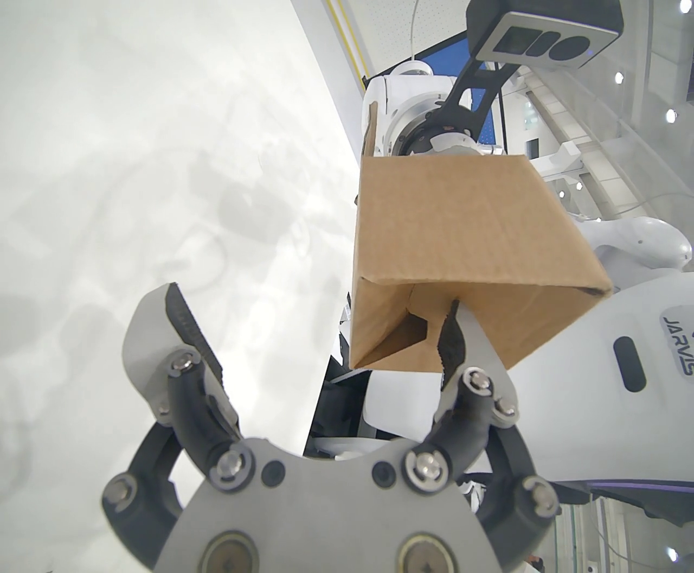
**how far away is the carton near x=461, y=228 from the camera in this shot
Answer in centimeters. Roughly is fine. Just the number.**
9

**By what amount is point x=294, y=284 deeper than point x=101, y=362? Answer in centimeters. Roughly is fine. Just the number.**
21

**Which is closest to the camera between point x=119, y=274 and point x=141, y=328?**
point x=141, y=328

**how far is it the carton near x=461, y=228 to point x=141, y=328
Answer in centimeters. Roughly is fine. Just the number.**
11

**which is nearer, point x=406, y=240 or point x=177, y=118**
point x=406, y=240

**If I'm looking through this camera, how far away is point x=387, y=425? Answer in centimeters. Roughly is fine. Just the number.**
53

